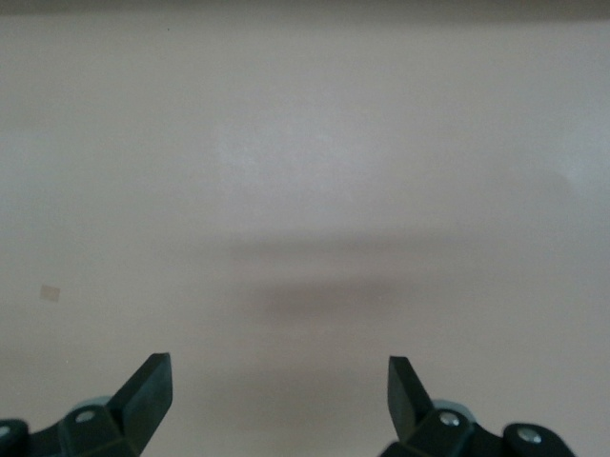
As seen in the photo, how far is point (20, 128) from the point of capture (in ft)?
1.85

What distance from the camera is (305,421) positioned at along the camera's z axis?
60.7 cm

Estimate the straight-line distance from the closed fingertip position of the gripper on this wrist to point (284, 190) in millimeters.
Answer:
430

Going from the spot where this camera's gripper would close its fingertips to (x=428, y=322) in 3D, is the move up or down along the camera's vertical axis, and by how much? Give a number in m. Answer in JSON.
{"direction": "down", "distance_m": 0.090}

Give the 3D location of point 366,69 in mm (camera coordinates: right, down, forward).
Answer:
(90, -246, 561)

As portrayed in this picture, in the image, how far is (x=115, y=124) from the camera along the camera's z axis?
564 millimetres

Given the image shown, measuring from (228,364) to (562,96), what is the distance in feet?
2.22

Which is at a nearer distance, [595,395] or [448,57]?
[448,57]

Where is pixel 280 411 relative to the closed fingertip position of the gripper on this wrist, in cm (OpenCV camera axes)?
(-3.3, 24.1, 44.1)

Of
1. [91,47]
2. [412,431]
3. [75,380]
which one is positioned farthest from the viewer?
[75,380]

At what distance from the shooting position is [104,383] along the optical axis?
59.8 cm

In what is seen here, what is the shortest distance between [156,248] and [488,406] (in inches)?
23.67

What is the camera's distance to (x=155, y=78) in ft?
1.83

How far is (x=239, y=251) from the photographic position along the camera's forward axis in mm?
583

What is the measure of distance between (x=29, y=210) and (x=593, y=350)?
937mm

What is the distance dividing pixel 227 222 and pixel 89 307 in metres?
0.26

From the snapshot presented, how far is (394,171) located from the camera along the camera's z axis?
1.888ft

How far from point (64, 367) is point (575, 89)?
0.93 metres

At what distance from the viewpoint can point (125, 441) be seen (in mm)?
97

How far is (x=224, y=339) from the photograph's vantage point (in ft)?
1.95

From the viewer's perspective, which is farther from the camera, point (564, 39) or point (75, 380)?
point (75, 380)

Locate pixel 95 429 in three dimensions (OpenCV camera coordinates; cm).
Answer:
(-5.8, 5.5, 10.0)

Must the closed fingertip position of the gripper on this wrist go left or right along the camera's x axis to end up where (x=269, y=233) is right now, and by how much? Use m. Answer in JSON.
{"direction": "left", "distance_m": 0.049}

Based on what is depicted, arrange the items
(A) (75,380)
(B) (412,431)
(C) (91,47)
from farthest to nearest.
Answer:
1. (A) (75,380)
2. (C) (91,47)
3. (B) (412,431)

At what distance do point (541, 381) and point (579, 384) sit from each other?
0.06 meters

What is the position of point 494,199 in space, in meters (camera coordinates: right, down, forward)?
(0.296, -0.048, 0.581)

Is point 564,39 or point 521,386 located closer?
point 564,39
